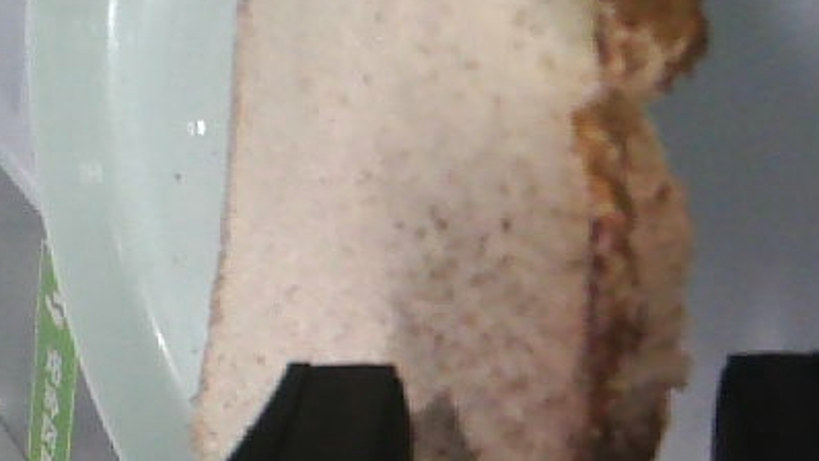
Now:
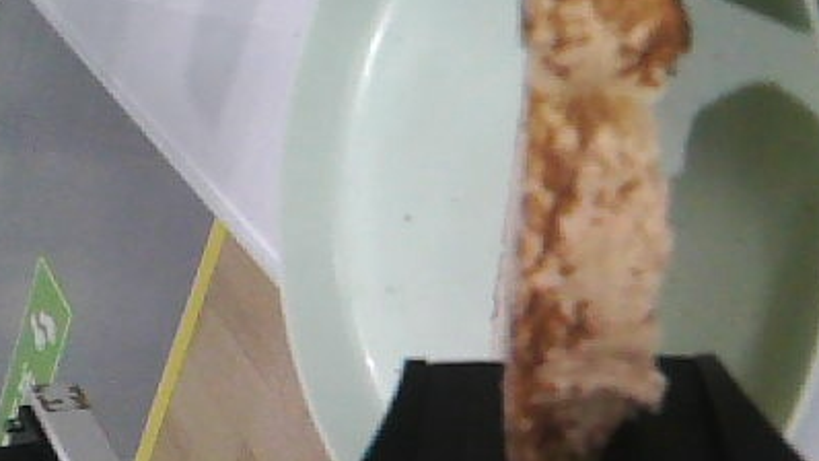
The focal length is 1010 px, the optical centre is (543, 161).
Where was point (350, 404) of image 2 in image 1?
[145, 392]
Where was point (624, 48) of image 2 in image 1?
moved
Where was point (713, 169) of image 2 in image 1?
hidden
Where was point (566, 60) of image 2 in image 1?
moved
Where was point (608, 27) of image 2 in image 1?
moved
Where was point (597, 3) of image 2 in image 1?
moved
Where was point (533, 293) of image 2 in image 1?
moved
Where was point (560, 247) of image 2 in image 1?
moved
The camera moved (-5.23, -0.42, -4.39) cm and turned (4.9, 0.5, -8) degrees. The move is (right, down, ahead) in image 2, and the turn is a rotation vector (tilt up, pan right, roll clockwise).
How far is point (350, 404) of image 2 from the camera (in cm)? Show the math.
Match in image 1: (145, 392)
Lens distortion: small
Corrected for the turn = (145, 392) rotated by (-4.9, -0.5, 8) degrees = (91, 425)
Parallax in x = 91 − 350 = -259 px
Pixels from centre = 91 − 543 = -452 px
Depth = (focal length × move right − pixels from centre × move ahead) / parallax = (1010 × (-5.23) − (-452) × (-4.39)) / (-259) = (-5282.3 − 1984.28) / (-259) = -7266.58 / (-259) = 28.1 cm
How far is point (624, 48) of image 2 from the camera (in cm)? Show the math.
Match in image 1: it moved, so can't triangulate
Depth ≈ 9.4 cm
